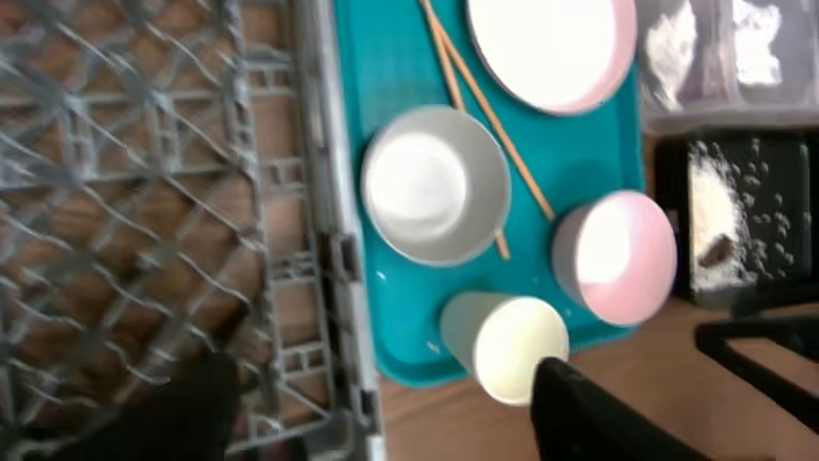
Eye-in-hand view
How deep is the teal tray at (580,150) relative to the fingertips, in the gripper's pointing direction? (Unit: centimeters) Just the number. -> 34.7
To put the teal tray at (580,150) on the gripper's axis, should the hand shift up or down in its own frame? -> down
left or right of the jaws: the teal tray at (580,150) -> right
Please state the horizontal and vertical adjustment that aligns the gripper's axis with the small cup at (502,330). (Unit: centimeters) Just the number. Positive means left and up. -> -8.1, -13.4
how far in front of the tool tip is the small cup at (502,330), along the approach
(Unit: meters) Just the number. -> 0.173
